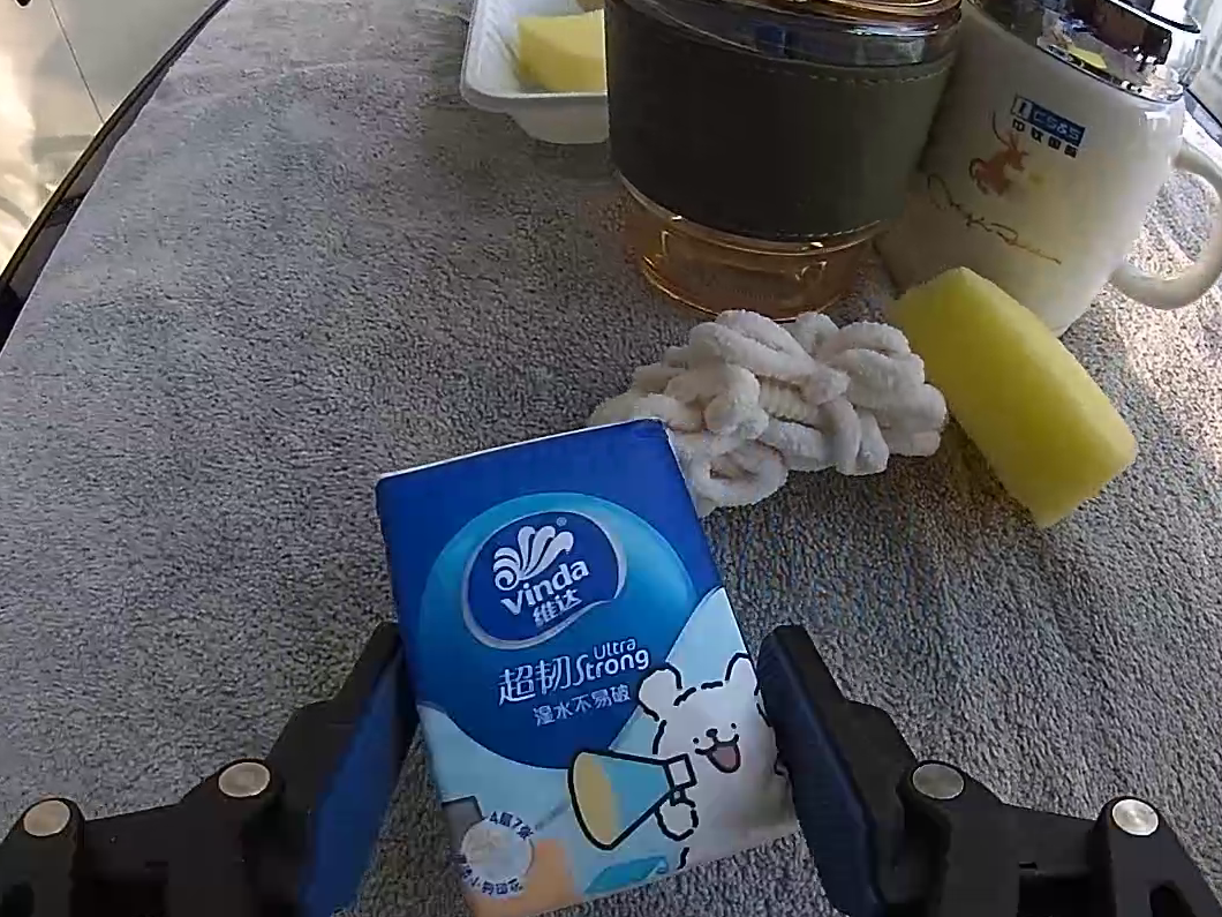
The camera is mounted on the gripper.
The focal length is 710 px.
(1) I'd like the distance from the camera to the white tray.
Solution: 25.5 cm
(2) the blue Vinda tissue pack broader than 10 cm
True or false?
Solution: False
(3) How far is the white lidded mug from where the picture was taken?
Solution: 14.2 cm
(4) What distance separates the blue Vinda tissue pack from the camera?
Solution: 9.8 cm
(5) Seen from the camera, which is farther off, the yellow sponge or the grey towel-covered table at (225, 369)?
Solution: The grey towel-covered table
